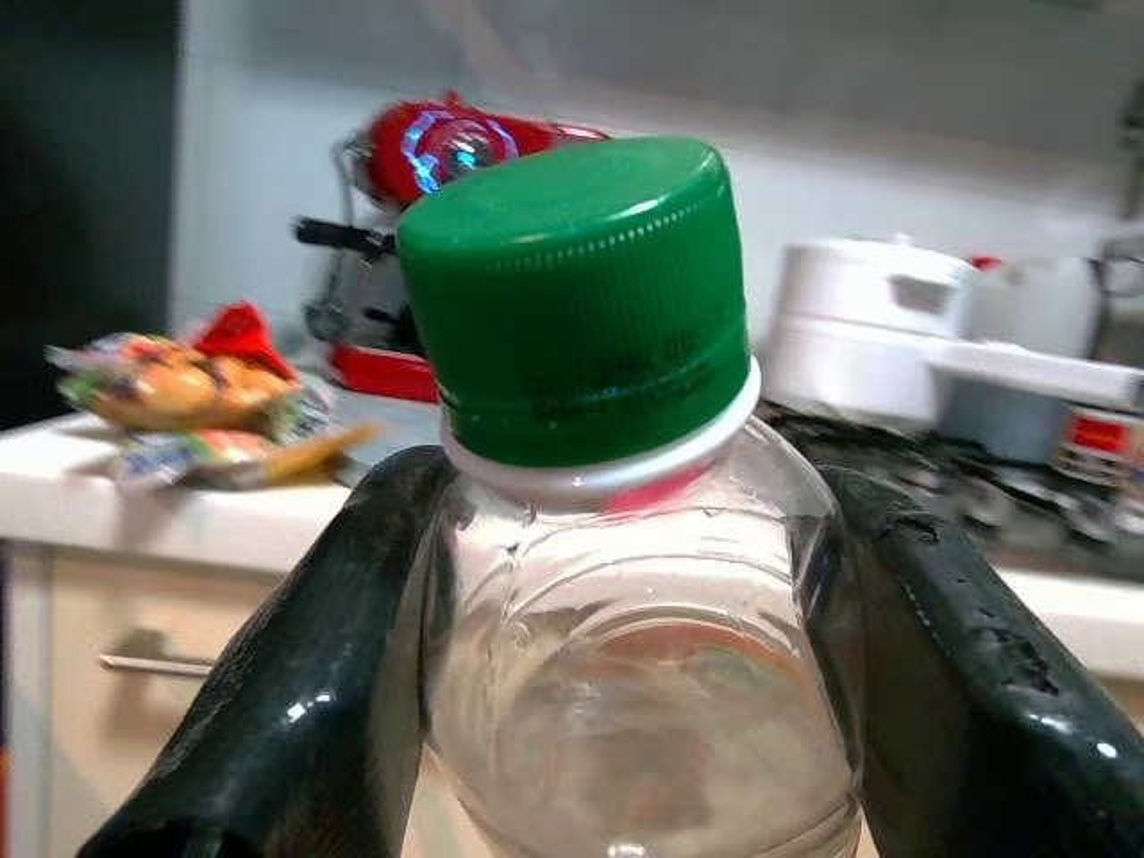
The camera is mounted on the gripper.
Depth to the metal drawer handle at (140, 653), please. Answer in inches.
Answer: 14.1 in.
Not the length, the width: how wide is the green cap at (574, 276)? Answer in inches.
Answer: 1.1 in.
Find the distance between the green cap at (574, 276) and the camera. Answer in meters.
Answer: 0.057 m.
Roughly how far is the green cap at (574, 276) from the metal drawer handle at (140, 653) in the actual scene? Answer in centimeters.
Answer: 39.1 cm.
